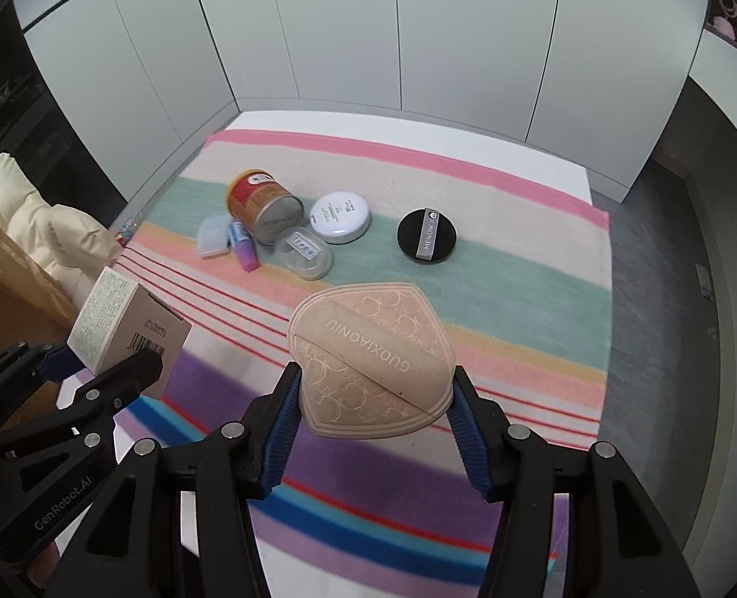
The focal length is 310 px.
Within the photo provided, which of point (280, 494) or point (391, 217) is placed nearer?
point (280, 494)

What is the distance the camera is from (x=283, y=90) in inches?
43.65

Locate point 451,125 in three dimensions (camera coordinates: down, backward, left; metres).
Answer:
(-0.628, -0.971, -0.300)

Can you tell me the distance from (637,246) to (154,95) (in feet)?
6.335

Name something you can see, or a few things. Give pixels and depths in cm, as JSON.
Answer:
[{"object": "beige powder puff", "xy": [371, 357], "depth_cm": 10.9}]

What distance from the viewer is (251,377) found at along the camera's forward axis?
23.5 centimetres

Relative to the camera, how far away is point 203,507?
0.047m

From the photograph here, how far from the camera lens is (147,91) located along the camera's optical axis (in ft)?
2.606

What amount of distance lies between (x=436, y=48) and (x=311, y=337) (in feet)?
3.380

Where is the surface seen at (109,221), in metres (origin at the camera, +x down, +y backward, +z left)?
(-0.309, -0.918, 1.070)

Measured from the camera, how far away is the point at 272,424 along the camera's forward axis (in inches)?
3.12

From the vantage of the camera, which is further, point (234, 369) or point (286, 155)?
point (286, 155)

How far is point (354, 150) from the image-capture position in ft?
1.141

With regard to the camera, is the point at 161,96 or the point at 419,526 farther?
the point at 161,96

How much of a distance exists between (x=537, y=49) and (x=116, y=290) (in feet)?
3.398

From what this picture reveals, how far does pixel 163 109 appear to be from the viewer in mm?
920

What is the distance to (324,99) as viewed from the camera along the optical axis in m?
1.089

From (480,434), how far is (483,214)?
25.9 centimetres
